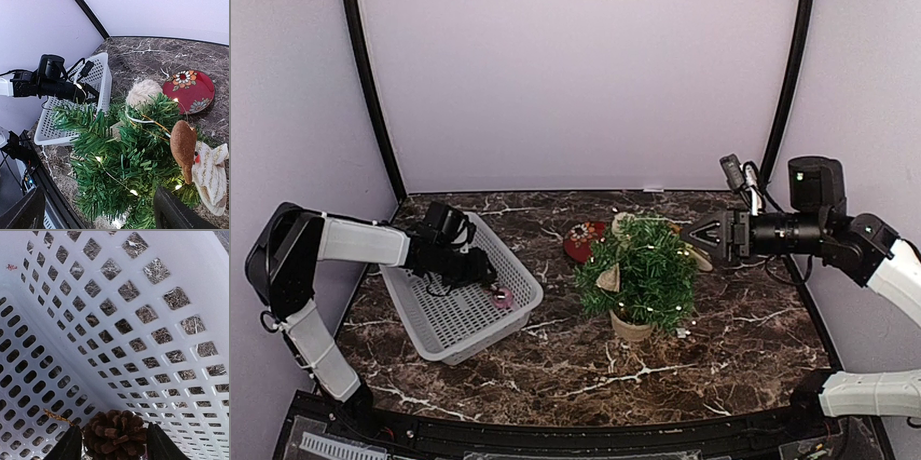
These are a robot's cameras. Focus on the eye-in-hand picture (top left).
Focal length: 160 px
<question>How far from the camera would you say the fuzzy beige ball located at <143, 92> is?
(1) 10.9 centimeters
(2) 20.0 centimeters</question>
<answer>2</answer>
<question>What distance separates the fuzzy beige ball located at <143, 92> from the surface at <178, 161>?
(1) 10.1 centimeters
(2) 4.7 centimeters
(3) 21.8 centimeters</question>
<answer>1</answer>
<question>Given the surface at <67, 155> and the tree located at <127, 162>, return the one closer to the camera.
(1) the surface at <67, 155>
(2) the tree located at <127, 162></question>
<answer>2</answer>
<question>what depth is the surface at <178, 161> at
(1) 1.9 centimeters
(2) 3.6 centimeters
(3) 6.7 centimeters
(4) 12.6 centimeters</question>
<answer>4</answer>
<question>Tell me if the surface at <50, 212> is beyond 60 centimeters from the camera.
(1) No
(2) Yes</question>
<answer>1</answer>
